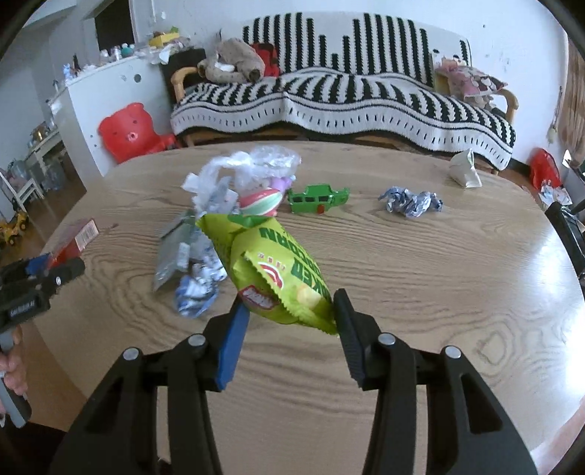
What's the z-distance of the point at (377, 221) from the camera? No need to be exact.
approximately 28 cm
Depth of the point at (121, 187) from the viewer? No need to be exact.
approximately 42 cm
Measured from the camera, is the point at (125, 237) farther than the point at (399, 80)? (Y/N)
N
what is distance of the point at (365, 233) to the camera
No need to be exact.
approximately 27 cm
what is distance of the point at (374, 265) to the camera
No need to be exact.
approximately 23 cm
